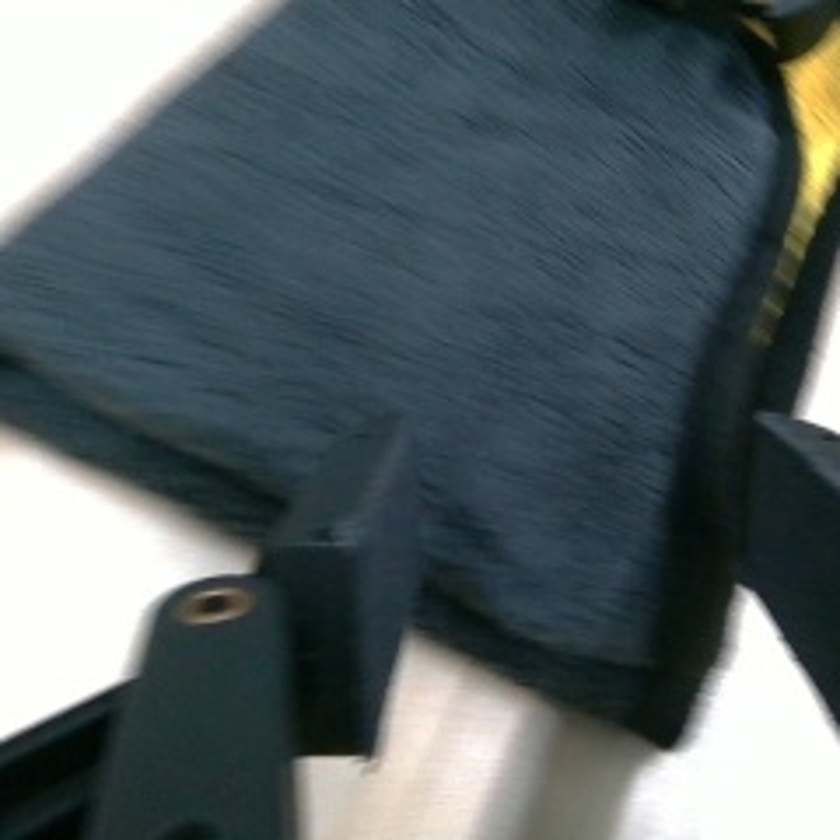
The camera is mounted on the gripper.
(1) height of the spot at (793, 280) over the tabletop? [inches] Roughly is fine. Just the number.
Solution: 0
